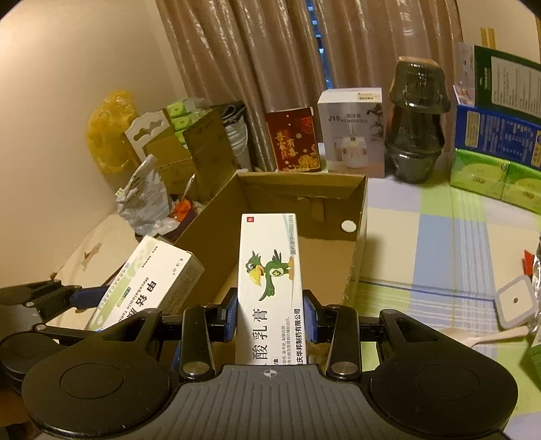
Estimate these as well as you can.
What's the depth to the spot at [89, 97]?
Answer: About 107.7 centimetres
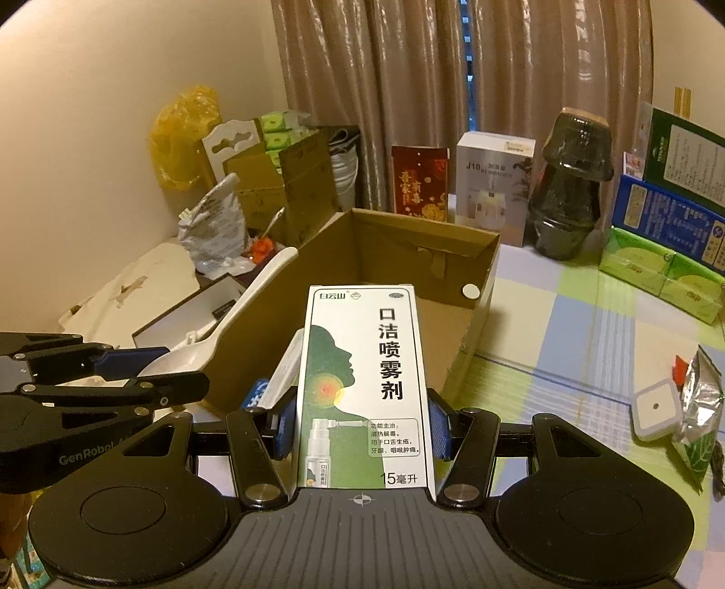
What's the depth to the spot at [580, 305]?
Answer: About 45.0 centimetres
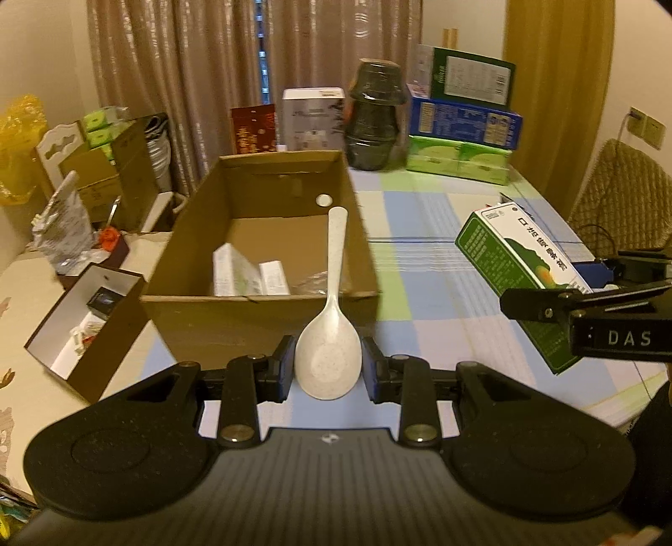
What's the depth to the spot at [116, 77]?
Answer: About 126.3 centimetres
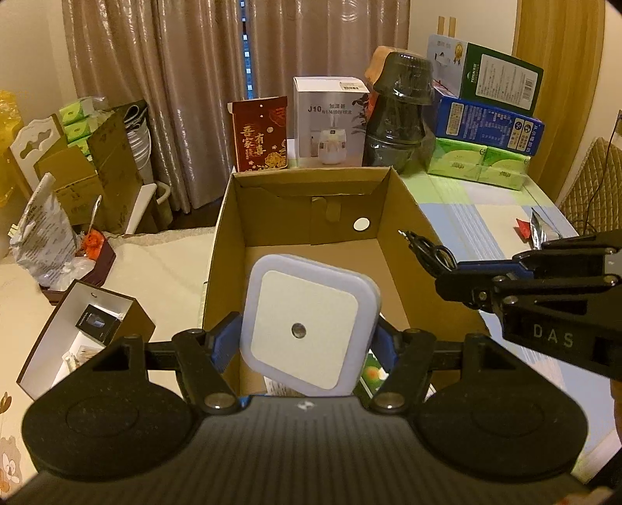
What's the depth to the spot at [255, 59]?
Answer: About 119.7 centimetres
